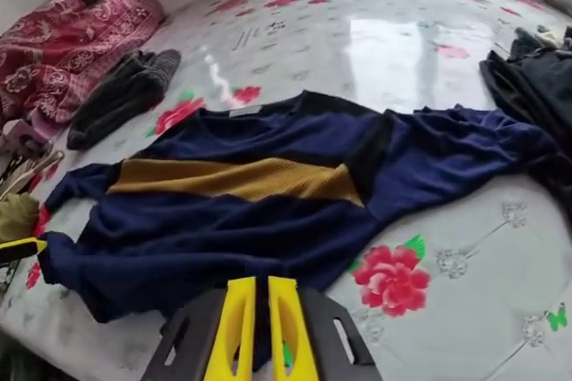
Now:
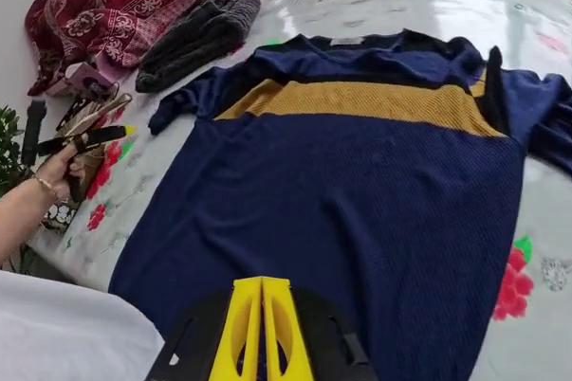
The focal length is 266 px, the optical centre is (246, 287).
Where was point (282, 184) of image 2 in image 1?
[191, 229]
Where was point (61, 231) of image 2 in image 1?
[1, 291]
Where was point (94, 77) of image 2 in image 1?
[29, 134]
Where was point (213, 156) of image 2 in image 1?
[133, 210]
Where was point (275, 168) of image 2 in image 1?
[185, 215]
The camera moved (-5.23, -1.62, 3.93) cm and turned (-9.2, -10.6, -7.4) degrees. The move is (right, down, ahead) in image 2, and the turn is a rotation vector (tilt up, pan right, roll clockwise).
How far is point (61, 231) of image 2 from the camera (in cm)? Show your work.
In image 1: (1, 291)
Lens distortion: too large to triangulate
Depth by eye ≈ 83.3 cm
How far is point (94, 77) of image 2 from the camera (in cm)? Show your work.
In image 1: (29, 134)
Lens distortion: too large to triangulate
Depth by eye ≈ 103.0 cm
